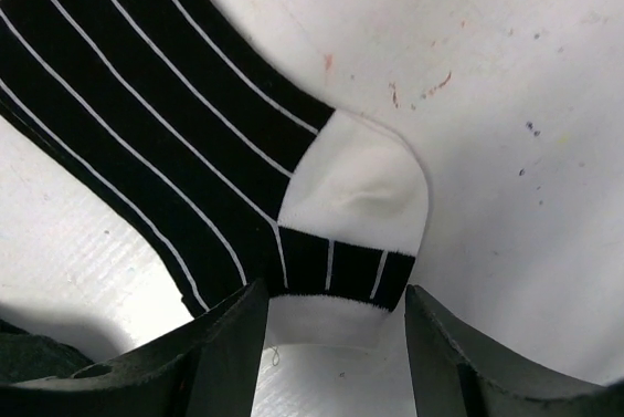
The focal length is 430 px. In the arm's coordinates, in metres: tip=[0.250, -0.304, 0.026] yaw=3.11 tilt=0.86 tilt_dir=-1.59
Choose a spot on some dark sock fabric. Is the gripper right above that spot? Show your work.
Dark sock fabric: pixel (128, 77)
Spot straight below the gripper: (335, 289)
Offset right in the image ≈ -0.074 m
Offset up in the image ≈ 0.076 m
Image right, in the arm's axes = (cos(yaw), sin(yaw)) = (cos(3.11), sin(3.11)) = (-1.000, 0.032)
Image up, in the arm's axes = (-sin(yaw), cos(yaw)) = (-0.032, -1.000)
Move = offset right × image right + offset up × image up = -0.074 × (-1.000, 0.032) + 0.076 × (-0.032, -1.000) = (0.072, -0.078) m
Target = tip + move = (0.250, -0.304) + (0.072, -0.078) = (0.322, -0.382) m
Length of the move = √(0.072² + (-0.078)²) = 0.106 m
Lined up (within 0.02 m)? 0.106 ≥ 0.02, so no
